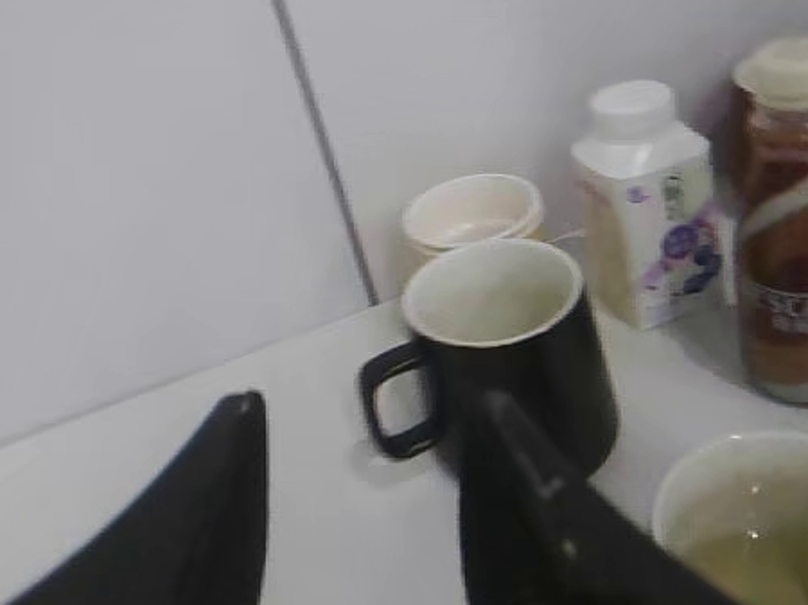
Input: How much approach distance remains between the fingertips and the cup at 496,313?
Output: around 11.5 inches
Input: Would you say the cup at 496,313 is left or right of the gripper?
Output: right
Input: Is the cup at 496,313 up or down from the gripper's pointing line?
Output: down
